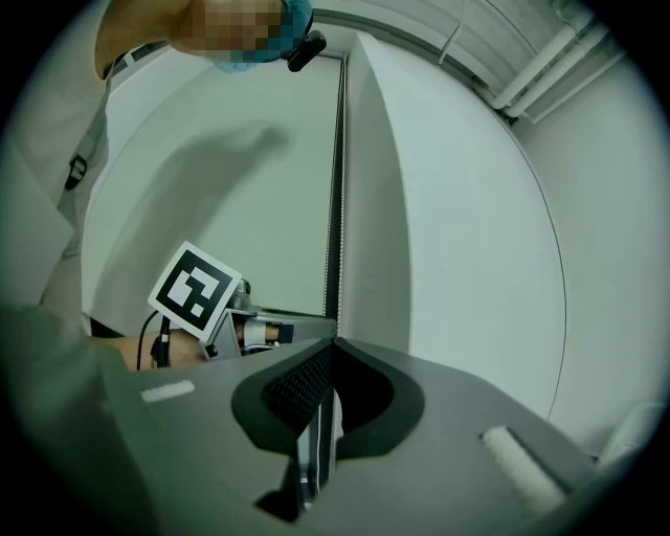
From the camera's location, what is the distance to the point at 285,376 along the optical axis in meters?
0.06

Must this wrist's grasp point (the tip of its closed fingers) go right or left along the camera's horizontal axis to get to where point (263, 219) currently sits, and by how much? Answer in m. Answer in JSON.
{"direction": "left", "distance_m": 0.120}

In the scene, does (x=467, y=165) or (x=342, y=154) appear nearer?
(x=467, y=165)

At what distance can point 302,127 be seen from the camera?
33.0 cm

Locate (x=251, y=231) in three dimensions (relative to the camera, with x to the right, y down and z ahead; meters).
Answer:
(-0.143, -0.057, 0.245)

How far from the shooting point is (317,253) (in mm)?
263

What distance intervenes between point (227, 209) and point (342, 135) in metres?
0.34

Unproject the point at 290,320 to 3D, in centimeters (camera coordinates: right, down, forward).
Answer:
(-4.7, 5.6, 15.4)

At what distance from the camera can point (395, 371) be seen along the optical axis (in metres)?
0.06

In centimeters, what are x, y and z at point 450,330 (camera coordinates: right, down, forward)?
(9.5, 5.4, 11.0)

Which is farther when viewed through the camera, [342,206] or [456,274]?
[342,206]

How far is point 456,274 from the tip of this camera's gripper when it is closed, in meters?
0.11

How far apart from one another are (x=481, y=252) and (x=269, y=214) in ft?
0.98

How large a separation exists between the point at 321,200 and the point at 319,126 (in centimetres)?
26.0

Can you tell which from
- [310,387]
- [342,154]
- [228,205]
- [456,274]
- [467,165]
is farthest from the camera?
[342,154]

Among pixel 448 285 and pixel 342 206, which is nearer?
pixel 448 285

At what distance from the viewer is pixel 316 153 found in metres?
0.32

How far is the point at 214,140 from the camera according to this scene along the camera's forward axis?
0.27m

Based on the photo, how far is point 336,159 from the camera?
31.8 cm

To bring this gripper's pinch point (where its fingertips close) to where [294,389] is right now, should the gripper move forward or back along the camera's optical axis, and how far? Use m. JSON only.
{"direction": "back", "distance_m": 0.041}

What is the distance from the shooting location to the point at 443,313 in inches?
4.37

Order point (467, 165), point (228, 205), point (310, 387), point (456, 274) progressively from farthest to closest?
point (228, 205), point (467, 165), point (456, 274), point (310, 387)

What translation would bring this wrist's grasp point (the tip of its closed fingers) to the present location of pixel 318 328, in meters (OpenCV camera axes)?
(-0.014, 0.019, 0.068)

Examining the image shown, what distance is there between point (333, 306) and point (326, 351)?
14.8 cm

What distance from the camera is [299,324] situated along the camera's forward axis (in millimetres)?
159

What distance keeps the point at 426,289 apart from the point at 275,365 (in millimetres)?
110

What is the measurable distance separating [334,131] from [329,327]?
0.47 metres
